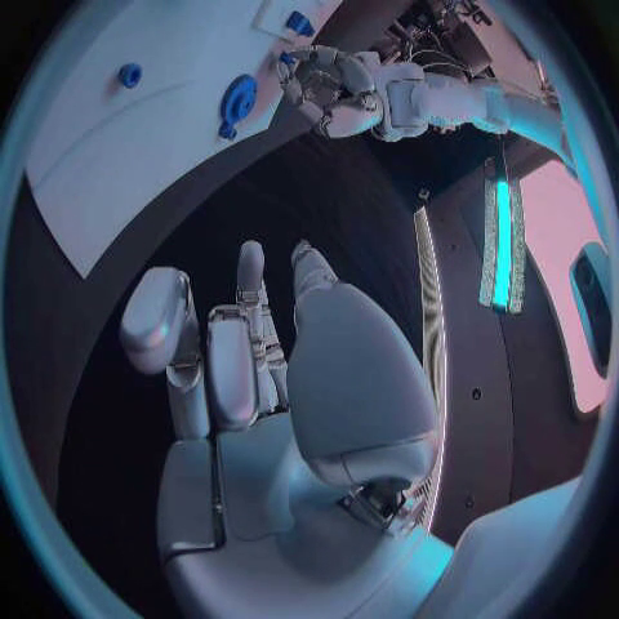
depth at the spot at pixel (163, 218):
188 mm
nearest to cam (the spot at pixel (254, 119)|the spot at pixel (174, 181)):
The spot at pixel (174, 181)
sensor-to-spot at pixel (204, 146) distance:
169 mm
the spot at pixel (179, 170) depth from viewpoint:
157 mm
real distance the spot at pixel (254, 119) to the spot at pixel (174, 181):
169 mm
